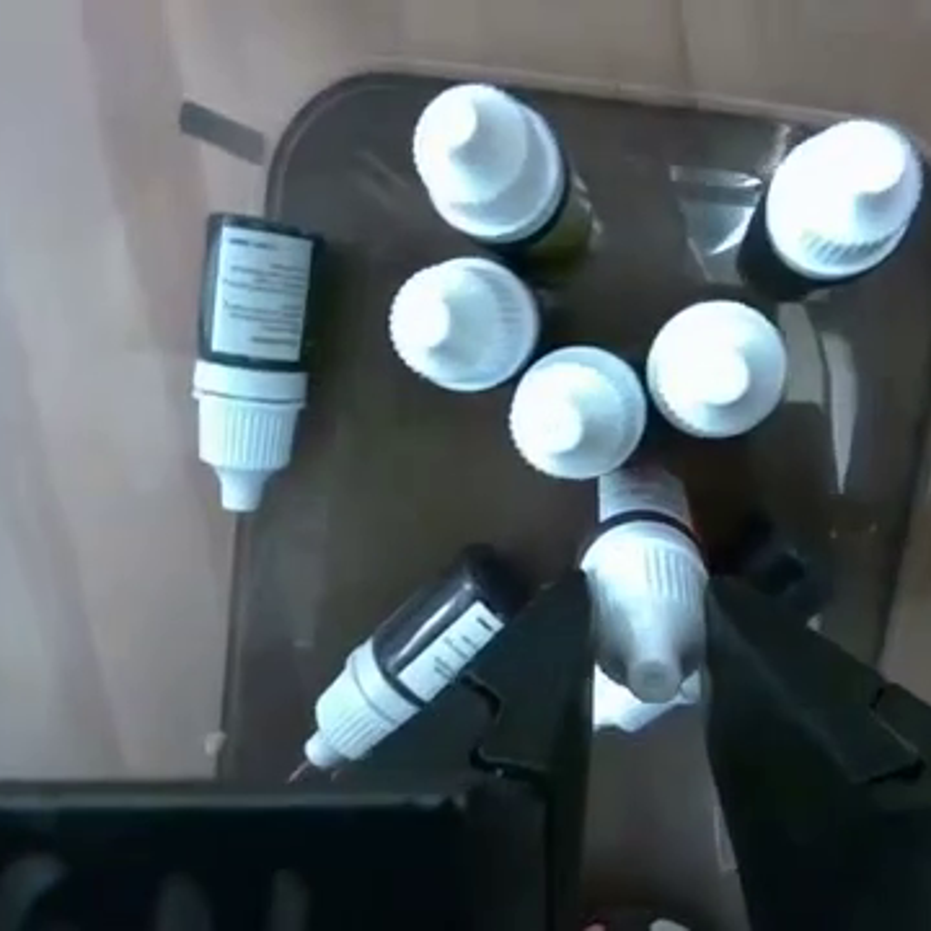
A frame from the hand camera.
Prompt: Planning a pinch grasp: is the small white-capped bottle located at (461, 309) narrower than the 3 cm finger gap?
Response: Yes.

Prompt: what depth is the small white-capped bottle located at (461, 309) at
Answer in centimetres. Just the number.
Response: 9.6

